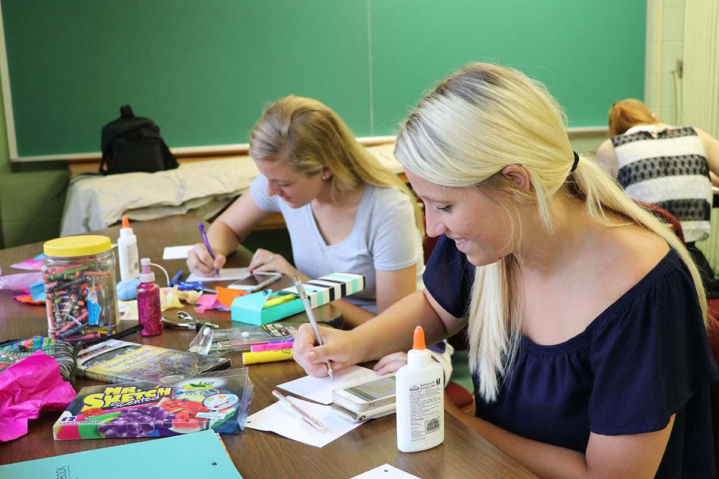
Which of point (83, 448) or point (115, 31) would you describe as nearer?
point (83, 448)

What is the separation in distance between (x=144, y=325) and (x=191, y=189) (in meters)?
2.08

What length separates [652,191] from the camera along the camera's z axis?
9.44 feet

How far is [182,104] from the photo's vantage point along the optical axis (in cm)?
411

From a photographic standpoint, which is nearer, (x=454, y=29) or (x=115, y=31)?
(x=115, y=31)

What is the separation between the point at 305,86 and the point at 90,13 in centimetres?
131

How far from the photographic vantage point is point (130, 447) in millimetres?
930

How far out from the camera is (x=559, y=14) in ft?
15.9

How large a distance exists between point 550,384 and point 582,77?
438 centimetres

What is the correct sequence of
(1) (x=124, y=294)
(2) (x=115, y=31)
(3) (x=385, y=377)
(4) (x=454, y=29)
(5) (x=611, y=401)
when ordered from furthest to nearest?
(4) (x=454, y=29) > (2) (x=115, y=31) > (1) (x=124, y=294) > (3) (x=385, y=377) > (5) (x=611, y=401)

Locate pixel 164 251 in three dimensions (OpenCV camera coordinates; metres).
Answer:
(-0.65, 0.04, 2.26)

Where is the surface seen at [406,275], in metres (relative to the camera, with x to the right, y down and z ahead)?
(0.14, 0.11, 1.94)

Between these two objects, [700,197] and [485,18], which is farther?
[485,18]

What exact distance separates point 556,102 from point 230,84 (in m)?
3.39

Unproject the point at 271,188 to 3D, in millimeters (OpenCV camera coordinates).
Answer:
(-254, -149, 1963)

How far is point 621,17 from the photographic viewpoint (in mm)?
4989

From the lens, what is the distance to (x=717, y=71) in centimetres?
440

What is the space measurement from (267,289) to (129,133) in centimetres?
241

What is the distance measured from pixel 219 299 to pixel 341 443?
79cm

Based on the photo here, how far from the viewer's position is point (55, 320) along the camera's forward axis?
1.38 metres

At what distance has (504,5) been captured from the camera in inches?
186

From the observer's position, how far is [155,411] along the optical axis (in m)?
1.01

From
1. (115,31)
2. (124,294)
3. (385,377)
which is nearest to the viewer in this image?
(385,377)
